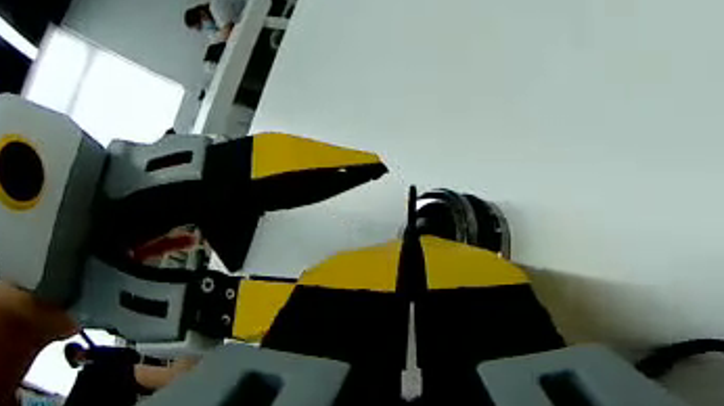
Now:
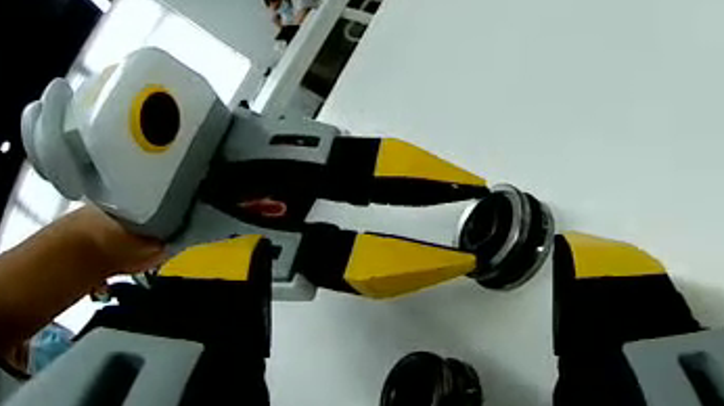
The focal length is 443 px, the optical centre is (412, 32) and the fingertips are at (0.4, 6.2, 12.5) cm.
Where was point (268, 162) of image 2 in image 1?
[149, 191]
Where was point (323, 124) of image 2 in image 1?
[196, 136]
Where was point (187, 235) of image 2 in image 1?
[83, 296]
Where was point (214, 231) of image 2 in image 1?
[107, 286]
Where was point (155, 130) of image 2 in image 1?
[18, 185]
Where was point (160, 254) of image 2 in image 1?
[68, 318]
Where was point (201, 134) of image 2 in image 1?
[74, 178]
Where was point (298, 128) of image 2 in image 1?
[172, 147]
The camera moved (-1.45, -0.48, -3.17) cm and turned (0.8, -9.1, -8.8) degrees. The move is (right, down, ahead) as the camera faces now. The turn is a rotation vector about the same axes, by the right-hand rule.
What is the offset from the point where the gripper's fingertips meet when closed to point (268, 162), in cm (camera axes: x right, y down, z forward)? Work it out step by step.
In image 1: (149, 191)
Lens distortion: too large to triangulate
Depth: about 18.8 cm
Right of the camera: about -6.5 cm
Down from the camera: about 5.9 cm
From the fingertips = (right, down, depth) - fingertips = (-6.5, 5.9, 18.8) - (0.4, 6.2, 12.5) = (-6.9, -0.3, 6.3) cm
If I closed now, would that point be between the fingertips? no
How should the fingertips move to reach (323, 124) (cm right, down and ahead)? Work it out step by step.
In image 1: (196, 136)
Lens distortion: too large to triangulate
Depth: about 20.2 cm
Right of the camera: about -4.2 cm
Down from the camera: about 4.3 cm
From the fingertips = (right, down, depth) - fingertips = (-4.2, 4.3, 20.2) - (0.4, 6.2, 12.5) = (-4.6, -1.9, 7.7) cm
If I closed now, would that point be between the fingertips? no
